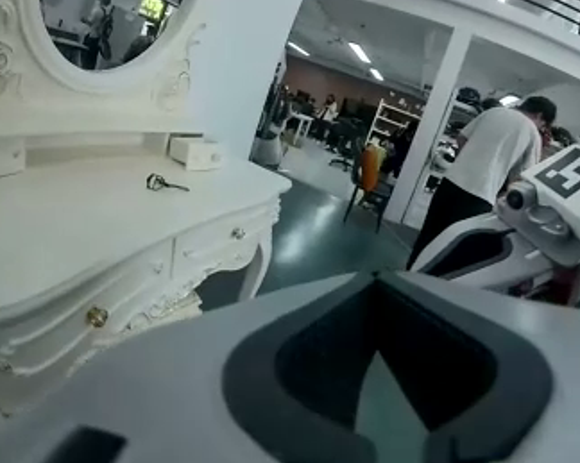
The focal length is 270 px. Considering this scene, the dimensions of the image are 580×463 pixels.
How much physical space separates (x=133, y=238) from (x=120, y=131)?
1.087ft

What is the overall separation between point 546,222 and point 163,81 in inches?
37.94

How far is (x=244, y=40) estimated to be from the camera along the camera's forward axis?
938 mm

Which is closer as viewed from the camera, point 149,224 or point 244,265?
point 149,224

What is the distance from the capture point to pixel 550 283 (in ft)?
0.495

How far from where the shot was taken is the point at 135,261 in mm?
489

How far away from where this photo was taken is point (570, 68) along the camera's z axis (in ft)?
5.318

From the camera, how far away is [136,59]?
0.674 metres

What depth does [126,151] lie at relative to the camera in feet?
2.427

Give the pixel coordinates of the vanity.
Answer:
(58, 238)

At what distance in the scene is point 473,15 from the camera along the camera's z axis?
72.61 inches

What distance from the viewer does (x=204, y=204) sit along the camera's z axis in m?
0.660

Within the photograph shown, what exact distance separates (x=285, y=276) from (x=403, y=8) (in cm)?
306.4

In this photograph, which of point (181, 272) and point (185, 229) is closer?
point (185, 229)

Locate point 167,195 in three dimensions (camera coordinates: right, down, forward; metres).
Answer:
(-0.285, -0.071, 0.632)

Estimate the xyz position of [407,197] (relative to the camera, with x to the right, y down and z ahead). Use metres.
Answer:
(1.336, -0.349, 2.920)

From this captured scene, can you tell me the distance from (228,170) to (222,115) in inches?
15.09

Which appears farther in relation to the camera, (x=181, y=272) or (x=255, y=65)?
(x=255, y=65)
